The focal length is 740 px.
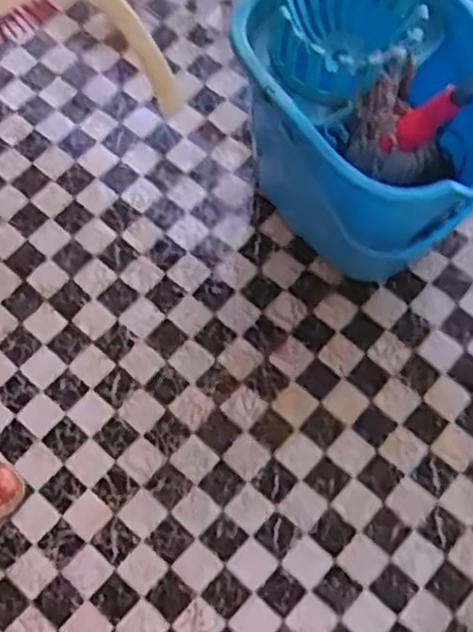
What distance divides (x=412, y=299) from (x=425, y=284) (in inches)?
1.10

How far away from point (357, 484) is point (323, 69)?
524mm

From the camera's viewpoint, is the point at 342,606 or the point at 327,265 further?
the point at 327,265

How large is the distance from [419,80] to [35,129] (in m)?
0.612

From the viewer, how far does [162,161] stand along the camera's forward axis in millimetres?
1173

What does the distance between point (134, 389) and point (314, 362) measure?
254 millimetres

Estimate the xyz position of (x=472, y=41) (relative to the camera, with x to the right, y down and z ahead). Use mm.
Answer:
(284, -330, 918)

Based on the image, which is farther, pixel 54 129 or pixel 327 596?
pixel 54 129

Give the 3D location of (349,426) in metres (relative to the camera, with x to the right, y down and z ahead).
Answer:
(0.153, 0.149, 0.997)

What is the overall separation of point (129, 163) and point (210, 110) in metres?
0.160

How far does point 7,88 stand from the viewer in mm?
1248

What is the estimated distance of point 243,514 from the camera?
944mm

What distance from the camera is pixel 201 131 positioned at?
119.8 cm

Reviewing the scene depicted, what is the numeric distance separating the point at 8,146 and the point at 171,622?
76.9 cm

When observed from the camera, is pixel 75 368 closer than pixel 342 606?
No

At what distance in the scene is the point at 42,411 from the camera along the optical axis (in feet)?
3.299

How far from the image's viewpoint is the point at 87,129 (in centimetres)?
121.2

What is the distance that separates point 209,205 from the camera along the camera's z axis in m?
1.145

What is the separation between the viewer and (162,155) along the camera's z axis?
3.859ft

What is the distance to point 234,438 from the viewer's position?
0.990 m

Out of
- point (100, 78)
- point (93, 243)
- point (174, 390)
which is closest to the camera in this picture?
point (174, 390)

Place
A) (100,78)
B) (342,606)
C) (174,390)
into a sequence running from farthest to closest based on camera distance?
(100,78), (174,390), (342,606)

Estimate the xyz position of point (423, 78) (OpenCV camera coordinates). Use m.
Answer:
(0.234, -0.297, 0.953)
